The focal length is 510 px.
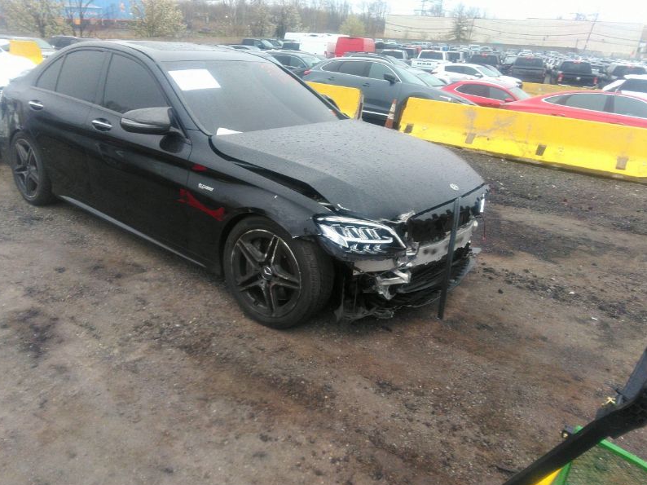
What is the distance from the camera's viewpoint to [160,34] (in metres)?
39.8

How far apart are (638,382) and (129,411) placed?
7.63ft

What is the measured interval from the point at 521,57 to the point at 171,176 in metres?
28.8

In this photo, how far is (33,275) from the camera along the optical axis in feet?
13.0

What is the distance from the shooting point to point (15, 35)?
32744 mm

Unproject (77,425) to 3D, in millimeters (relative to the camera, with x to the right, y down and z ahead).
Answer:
(-1229, 913, 2533)

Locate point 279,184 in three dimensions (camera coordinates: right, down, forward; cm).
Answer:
(-27, -36, 312)

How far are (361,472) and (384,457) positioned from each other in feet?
0.48

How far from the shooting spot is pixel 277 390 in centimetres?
284

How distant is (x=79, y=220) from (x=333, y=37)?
30.6 meters

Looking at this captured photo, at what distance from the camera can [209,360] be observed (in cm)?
306

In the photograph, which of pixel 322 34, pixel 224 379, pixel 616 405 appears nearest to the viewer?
pixel 616 405

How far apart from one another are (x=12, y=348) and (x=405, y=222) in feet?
8.22

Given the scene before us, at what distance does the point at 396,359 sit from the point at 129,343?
167cm

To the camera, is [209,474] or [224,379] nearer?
[209,474]

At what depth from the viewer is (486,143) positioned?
8.52 meters

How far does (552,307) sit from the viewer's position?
395 cm

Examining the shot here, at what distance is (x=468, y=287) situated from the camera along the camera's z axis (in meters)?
4.17

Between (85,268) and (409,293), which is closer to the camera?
(409,293)

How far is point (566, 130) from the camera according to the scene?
25.5 ft

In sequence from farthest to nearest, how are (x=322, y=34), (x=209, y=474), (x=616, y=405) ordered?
(x=322, y=34) → (x=209, y=474) → (x=616, y=405)

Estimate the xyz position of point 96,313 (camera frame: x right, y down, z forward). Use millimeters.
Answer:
(-1565, 489, 3496)

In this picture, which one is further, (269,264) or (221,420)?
(269,264)
